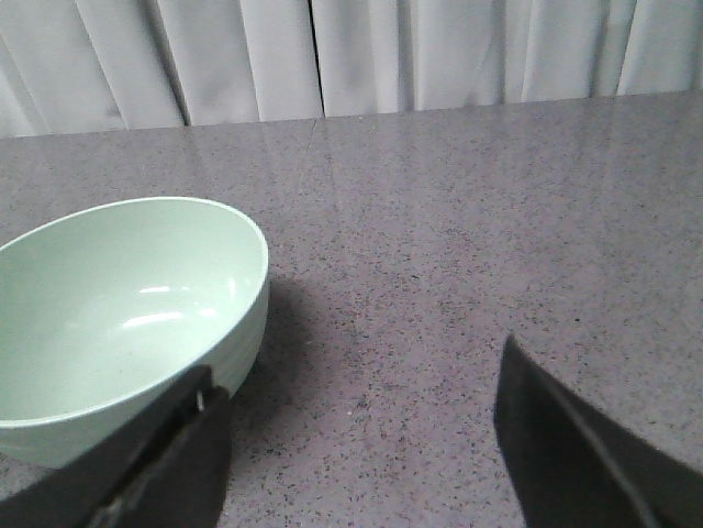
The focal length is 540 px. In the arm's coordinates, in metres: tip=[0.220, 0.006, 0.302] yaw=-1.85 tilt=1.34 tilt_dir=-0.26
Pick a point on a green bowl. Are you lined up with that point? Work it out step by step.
Green bowl: at (123, 294)
Spot straight below the gripper: below the image
Gap right in the image ≈ -0.192 m
Gap up in the image ≈ 0.242 m
Image right, in the arm's axes = (cos(yaw), sin(yaw)) = (cos(-1.85), sin(-1.85)) = (-0.276, -0.961)
Image up, in the arm's axes = (-sin(yaw), cos(yaw)) = (0.961, -0.276)
Move = gap right × image right + gap up × image up = -0.192 × (-0.276, -0.961) + 0.242 × (0.961, -0.276) = (0.286, 0.118) m
Goal = tip + move = (0.220, 0.006) + (0.286, 0.118) = (0.506, 0.124) m
Length of the move = √(0.286² + 0.118²) = 0.309 m
Lined up (within 0.02 m)? 0.309 ≥ 0.02, so no
